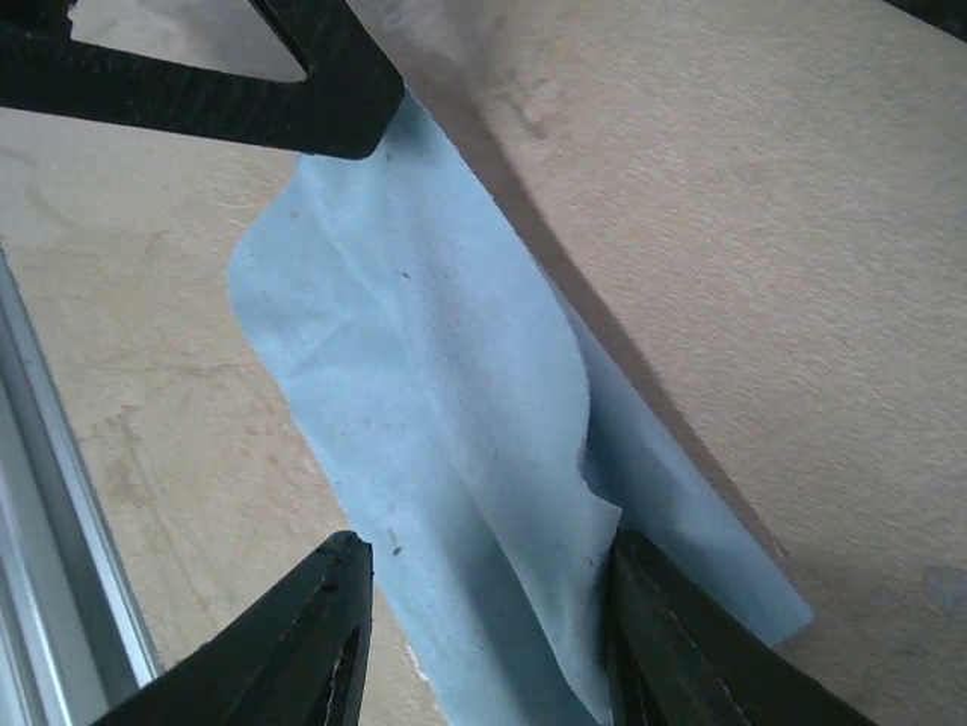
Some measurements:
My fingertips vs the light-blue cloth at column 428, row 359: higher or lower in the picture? The fingertips are lower in the picture.
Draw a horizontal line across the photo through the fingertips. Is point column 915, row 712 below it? Yes.
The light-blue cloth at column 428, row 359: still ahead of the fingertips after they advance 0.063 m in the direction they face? no
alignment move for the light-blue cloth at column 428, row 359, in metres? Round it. The alignment correction needed for the light-blue cloth at column 428, row 359 in the end effector's frame is 0.01 m to the left and 0.02 m up.
